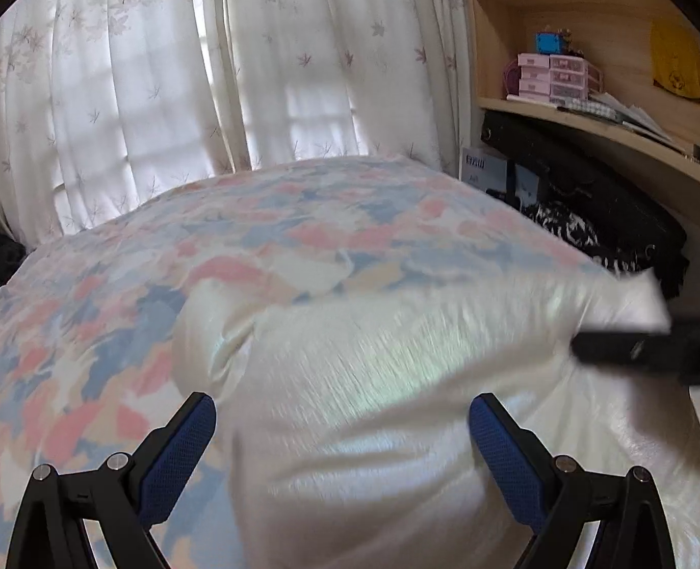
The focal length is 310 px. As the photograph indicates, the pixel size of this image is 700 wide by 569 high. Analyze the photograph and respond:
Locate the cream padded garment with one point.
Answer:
[416,422]

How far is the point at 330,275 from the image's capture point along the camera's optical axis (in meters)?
0.453

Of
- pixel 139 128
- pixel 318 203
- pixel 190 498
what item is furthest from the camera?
pixel 139 128

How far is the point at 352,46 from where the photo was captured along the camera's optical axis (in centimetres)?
87.1

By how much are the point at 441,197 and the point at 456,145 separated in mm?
555

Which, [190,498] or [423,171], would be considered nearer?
[190,498]

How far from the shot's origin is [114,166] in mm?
861

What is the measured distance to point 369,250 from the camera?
1.641ft

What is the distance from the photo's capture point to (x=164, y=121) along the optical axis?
0.851m

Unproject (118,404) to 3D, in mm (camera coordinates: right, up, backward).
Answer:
(-274, -137, -275)

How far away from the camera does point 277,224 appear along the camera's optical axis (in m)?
0.604

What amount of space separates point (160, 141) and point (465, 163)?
1.164 meters

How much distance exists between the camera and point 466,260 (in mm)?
466

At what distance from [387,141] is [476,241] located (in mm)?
741

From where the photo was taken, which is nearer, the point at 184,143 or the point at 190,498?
the point at 190,498

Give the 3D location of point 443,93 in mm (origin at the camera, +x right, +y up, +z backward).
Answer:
(333, 686, -928)

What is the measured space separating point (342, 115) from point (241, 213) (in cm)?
67.0

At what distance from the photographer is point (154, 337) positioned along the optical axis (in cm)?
36.4
